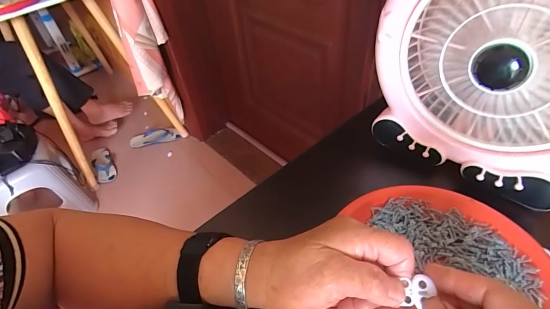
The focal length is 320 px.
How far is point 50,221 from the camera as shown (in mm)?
295

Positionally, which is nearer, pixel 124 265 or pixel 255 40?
pixel 124 265

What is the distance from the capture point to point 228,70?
151.3cm

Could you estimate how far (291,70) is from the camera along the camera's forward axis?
1.135m

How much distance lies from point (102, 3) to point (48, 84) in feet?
1.234

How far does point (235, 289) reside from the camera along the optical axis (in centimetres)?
22.9

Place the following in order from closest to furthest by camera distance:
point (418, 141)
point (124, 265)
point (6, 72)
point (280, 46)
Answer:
1. point (124, 265)
2. point (418, 141)
3. point (280, 46)
4. point (6, 72)

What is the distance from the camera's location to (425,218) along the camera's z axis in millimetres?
328

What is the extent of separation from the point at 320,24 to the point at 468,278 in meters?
0.778

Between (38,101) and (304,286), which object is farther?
(38,101)

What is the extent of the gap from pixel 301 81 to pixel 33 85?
3.498ft

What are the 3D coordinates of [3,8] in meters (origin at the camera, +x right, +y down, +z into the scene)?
(-0.795, -0.427, 0.936)

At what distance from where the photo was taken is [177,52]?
1602mm

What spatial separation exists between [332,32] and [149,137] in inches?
43.65

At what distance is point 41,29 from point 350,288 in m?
2.688

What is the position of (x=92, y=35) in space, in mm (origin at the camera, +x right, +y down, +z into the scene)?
(-1148, -750, 2021)

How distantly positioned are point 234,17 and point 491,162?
1186 mm

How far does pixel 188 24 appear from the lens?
4.874 feet

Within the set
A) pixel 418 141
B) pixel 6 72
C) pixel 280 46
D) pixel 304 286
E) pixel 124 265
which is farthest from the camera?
pixel 6 72

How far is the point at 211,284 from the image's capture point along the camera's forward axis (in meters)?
0.235

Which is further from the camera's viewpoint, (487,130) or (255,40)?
(255,40)

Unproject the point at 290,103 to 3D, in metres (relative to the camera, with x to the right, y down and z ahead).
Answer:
(0.058, -0.196, 1.248)

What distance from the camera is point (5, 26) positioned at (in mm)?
1236
